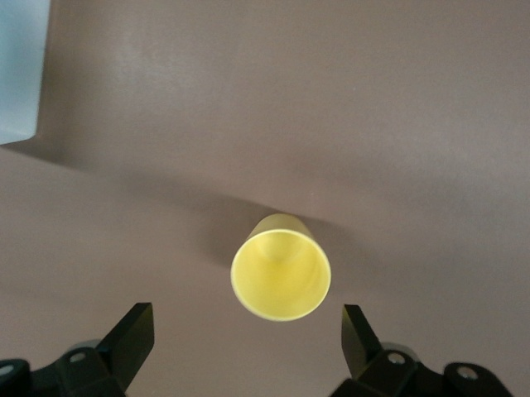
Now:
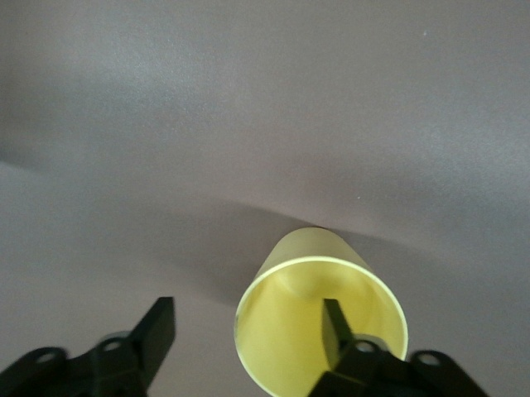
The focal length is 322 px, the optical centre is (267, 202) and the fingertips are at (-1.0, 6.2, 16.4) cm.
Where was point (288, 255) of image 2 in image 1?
[265, 229]
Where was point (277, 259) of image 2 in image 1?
[256, 232]
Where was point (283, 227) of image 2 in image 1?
[261, 213]
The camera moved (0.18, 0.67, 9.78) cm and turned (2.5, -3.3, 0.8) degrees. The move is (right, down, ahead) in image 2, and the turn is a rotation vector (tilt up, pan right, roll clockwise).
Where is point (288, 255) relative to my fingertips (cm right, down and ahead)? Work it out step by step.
Same point in image 1: (265, 229)
Lens distortion: small
Corrected for the turn = (265, 229) rotated by (-2.5, 3.3, -0.8) degrees = (284, 243)
Parallax in y = 243 - 255 = -12 px
Pixels from centre = 243 - 202 = 41 px
Depth = (focal length * move down - pixels from centre * move ahead) / parallax = (322 * 0.67 - 41 * 9.78) / (-12) = (215.74 - 400.98) / (-12) = -185.24 / (-12) = 15.4 cm
Right of the camera = (x - centre x) * depth / focal length = (288 - 267) * 15.4 / 322 = 1.0 cm
Down from the camera = (y - centre y) * depth / focal length = (255 - 202) * 15.4 / 322 = 2.5 cm
From the fingertips = (right, down, depth) - fingertips = (1.0, 2.5, 15.4) - (-1.0, 6.2, 16.4) = (2.0, -3.7, -1.0) cm
If I closed now, would that point be between the fingertips? no
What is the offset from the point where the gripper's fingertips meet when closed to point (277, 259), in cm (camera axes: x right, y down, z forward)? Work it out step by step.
Same point in image 1: (256, 232)
Lens distortion: small
Corrected for the turn = (256, 232) rotated by (-2.5, 3.3, -0.8) degrees = (275, 246)
Parallax in y = 246 - 259 = -13 px
Pixels from centre = 246 - 202 = 44 px
Depth = (focal length * move down - pixels from centre * move ahead) / parallax = (322 * 0.67 - 44 * 9.78) / (-13) = (215.74 - 430.32) / (-13) = -214.58 / (-13) = 16.5 cm
Right of the camera = (x - centre x) * depth / focal length = (277 - 267) * 16.5 / 322 = 0.5 cm
Down from the camera = (y - centre y) * depth / focal length = (259 - 202) * 16.5 / 322 = 2.9 cm
From the fingertips = (right, down, depth) - fingertips = (0.5, 2.9, 16.5) - (-1.0, 6.2, 16.4) = (1.5, -3.3, 0.1) cm
If I closed now, would that point be between the fingertips? no
